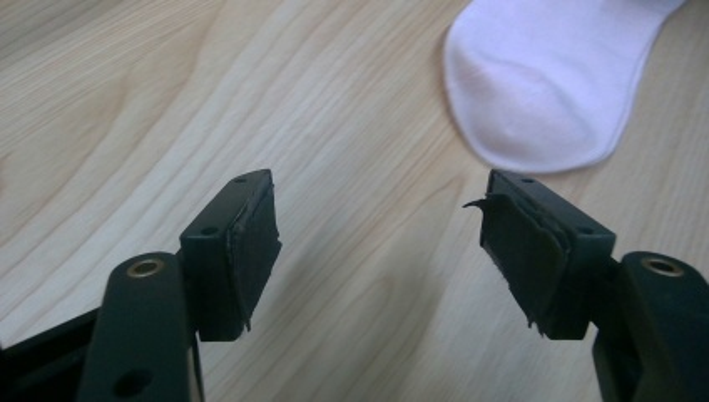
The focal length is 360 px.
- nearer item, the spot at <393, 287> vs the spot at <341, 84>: spot at <393, 287>
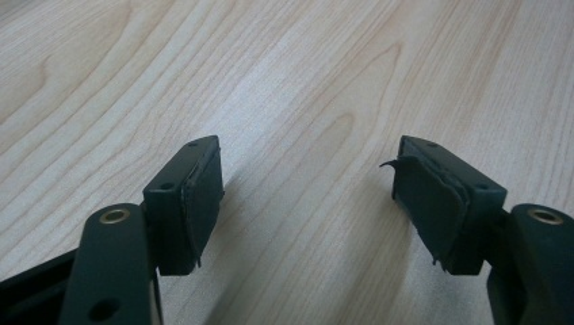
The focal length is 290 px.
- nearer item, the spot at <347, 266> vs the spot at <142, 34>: spot at <347, 266>
